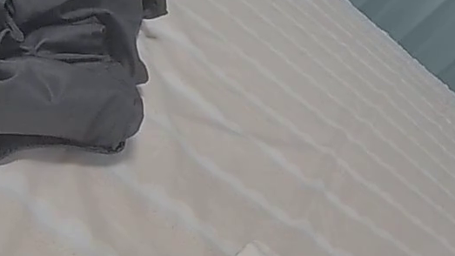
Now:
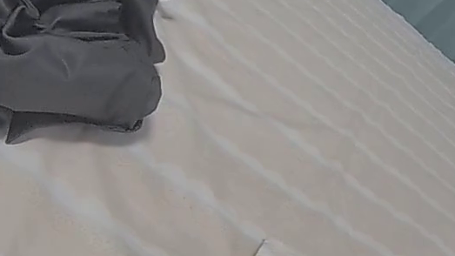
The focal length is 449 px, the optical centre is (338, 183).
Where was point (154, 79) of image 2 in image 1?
[137, 101]
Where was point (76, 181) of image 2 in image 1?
[59, 202]
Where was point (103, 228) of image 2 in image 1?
[87, 249]
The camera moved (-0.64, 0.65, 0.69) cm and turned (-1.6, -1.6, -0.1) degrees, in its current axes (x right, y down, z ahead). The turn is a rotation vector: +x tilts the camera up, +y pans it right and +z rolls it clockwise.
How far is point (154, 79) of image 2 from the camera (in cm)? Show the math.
In image 1: (137, 101)
Lens distortion: too large to triangulate
Estimated depth ≈ 31.5 cm
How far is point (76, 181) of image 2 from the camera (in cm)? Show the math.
In image 1: (59, 202)
Lens distortion: too large to triangulate
Estimated depth ≈ 28.9 cm
